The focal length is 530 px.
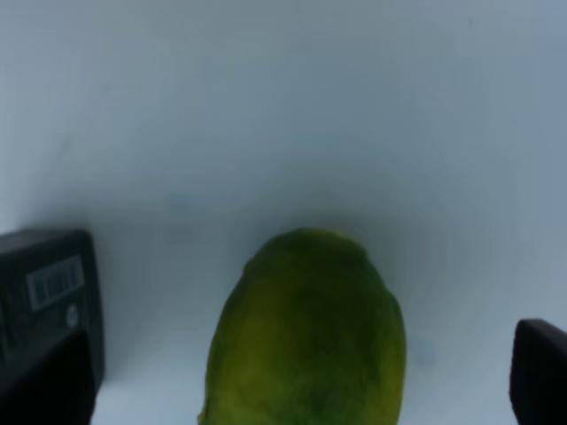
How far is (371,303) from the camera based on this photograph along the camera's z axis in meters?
0.157

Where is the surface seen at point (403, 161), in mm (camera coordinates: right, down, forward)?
(44, -20, 198)

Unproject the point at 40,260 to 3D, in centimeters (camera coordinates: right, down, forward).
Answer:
(-7.6, 1.4, 16.8)

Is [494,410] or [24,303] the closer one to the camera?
[24,303]

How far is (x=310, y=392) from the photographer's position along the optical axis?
0.144m

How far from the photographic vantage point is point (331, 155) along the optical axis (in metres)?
0.199

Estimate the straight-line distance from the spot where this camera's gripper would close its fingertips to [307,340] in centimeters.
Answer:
3.0

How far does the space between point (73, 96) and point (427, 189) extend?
5.38 inches

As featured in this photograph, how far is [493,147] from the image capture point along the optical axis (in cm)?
19.6

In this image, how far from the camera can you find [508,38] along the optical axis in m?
0.193

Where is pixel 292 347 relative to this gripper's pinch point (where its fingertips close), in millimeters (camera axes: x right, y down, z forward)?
(-2, 6, 29)

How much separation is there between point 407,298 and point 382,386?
60mm

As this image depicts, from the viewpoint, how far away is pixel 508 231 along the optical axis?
0.648ft

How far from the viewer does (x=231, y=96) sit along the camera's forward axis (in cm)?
19.9

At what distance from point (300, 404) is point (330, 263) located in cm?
4.2

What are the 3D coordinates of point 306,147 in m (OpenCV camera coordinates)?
(0.009, -0.026, 0.199)

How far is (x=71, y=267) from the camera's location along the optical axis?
18.6cm

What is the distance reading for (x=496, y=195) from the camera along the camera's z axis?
0.645 feet

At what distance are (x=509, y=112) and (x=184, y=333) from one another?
0.146 m

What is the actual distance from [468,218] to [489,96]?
0.045 meters

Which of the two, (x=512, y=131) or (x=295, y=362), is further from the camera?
(x=512, y=131)

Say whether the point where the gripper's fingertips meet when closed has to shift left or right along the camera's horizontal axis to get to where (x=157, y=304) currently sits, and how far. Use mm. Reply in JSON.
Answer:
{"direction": "left", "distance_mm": 53}

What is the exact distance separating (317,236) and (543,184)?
87 millimetres

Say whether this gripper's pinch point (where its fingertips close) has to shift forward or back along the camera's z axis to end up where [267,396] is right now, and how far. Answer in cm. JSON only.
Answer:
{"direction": "forward", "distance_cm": 2.9}

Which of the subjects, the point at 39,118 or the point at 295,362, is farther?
the point at 39,118
